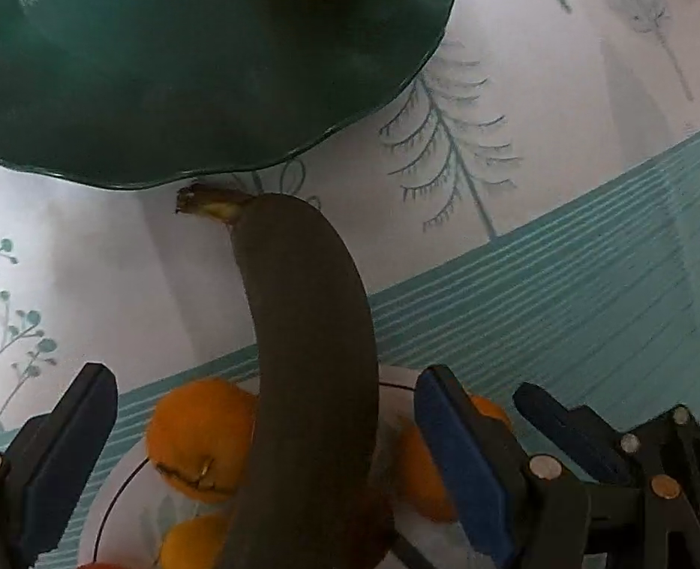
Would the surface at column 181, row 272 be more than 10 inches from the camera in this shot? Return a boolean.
False
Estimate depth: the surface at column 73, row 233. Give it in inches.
About 5.5 inches
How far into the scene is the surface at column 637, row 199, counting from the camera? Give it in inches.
About 8.2 inches
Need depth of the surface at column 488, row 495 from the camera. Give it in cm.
About 7.9 centimeters
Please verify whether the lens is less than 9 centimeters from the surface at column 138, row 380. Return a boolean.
False
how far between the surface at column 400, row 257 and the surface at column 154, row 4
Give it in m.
About 0.136 meters
